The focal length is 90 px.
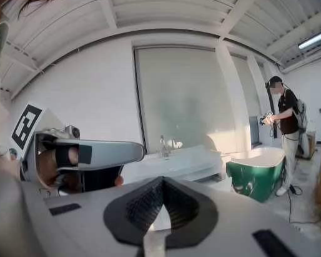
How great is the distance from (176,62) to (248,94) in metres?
1.493

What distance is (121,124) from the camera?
1.012 meters

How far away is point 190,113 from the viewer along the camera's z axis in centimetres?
123.5

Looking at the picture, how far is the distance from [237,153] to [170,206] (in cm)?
154.0

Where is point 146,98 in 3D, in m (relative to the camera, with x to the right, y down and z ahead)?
(-0.187, -0.394, 1.207)

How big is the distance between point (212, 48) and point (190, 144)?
5.948 feet

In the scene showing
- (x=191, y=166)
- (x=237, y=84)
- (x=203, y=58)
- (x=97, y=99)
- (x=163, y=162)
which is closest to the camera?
(x=191, y=166)

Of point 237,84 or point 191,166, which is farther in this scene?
point 237,84

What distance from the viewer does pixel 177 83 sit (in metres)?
1.245

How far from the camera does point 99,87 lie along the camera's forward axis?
3.304 feet

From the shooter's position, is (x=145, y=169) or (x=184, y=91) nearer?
(x=145, y=169)

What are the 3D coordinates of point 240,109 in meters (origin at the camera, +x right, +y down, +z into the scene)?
(1.226, -0.305, 1.159)

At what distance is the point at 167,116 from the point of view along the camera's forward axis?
121.3cm

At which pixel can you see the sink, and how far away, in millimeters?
(177,159), 901 millimeters

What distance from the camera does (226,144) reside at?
4.105ft

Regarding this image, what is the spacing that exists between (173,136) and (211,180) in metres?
0.682

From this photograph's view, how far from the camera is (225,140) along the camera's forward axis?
1.253 m

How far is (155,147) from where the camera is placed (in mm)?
1183
